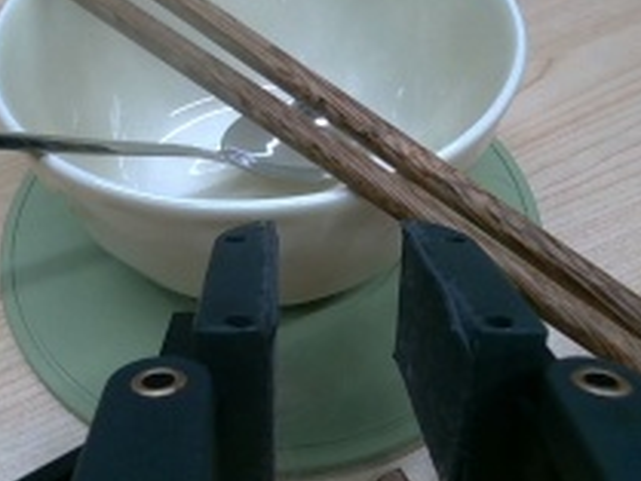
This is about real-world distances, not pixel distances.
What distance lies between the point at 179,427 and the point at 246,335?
0.015m

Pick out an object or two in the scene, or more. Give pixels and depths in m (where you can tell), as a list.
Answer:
- cream bowl [268,32]
- green coaster [69,304]: 0.196 m

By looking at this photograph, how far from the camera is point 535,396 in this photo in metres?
0.072

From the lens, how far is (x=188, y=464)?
0.056m

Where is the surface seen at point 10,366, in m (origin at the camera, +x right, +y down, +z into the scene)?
(-0.090, 0.037, 0.186)

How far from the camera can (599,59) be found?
0.952 ft

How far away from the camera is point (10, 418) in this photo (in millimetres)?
173

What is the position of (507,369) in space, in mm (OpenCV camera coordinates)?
(20, 14, 73)

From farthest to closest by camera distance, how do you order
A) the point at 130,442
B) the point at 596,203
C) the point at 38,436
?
the point at 596,203
the point at 38,436
the point at 130,442

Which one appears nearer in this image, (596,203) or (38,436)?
(38,436)

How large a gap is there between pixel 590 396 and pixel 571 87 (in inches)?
9.32

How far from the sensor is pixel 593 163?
0.247m

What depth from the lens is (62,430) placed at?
0.175 metres

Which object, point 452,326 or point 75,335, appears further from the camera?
point 75,335

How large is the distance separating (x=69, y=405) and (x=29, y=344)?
2.5 cm

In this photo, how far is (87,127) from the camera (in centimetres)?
19.6

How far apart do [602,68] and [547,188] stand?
0.081 metres

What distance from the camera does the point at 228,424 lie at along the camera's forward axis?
0.074 m
